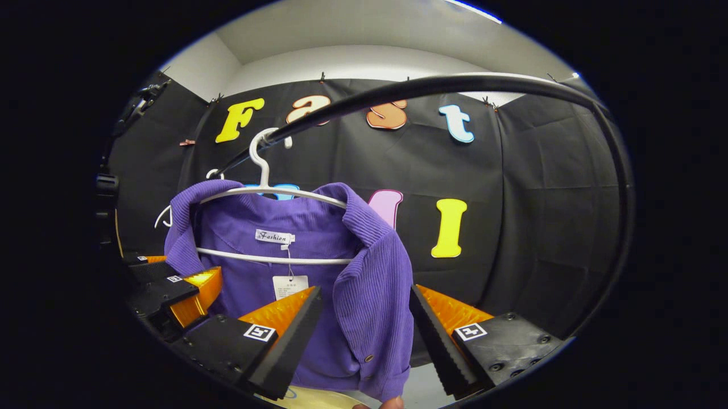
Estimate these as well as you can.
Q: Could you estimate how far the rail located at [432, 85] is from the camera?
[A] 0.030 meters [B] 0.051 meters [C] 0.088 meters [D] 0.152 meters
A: C
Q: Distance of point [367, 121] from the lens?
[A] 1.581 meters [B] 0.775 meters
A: B
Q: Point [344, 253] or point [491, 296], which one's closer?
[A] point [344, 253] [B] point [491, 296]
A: A
